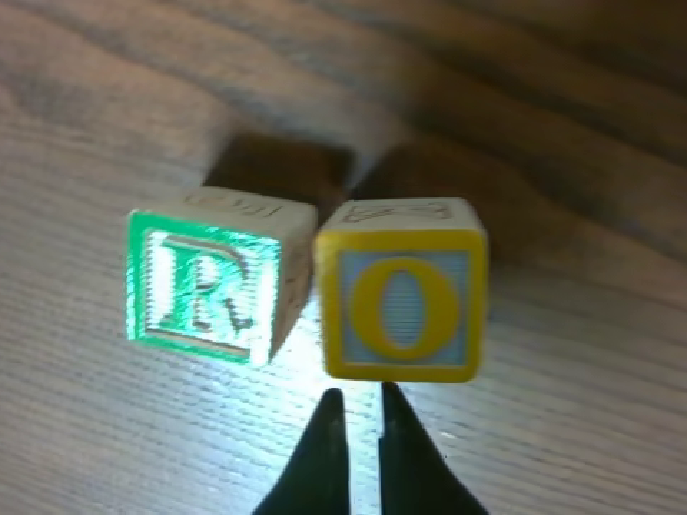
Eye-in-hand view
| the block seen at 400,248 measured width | 1.2 inches |
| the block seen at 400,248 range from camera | 3.2 inches |
